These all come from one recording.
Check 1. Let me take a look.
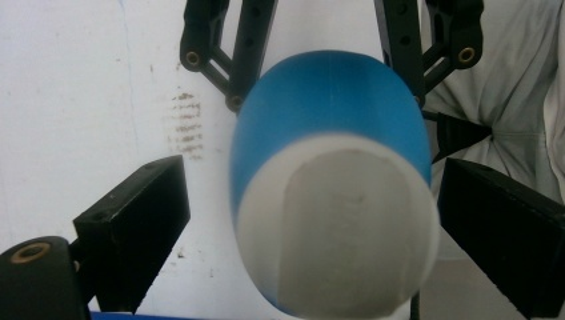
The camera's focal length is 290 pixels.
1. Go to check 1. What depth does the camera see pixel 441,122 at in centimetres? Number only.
49.6
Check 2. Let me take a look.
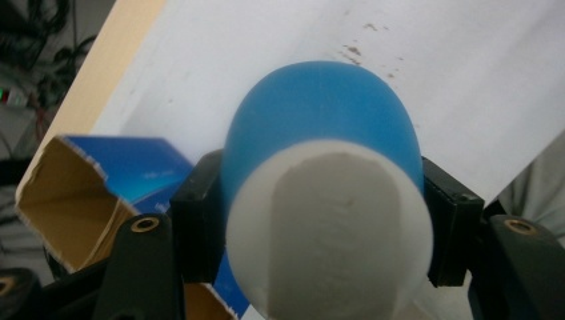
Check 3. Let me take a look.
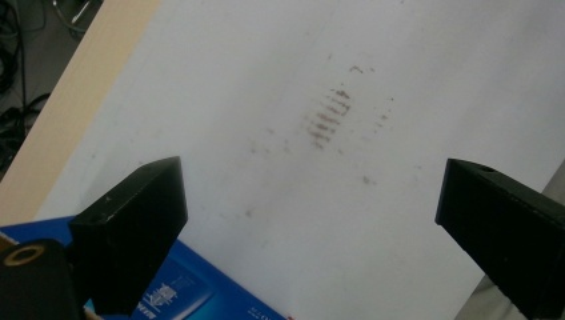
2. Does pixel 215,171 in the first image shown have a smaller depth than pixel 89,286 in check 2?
no
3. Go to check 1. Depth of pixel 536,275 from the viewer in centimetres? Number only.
7.8
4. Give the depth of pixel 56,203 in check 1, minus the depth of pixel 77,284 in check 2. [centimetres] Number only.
27.4
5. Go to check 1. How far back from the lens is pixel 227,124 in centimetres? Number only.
30.5
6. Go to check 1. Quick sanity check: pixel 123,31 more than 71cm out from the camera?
no
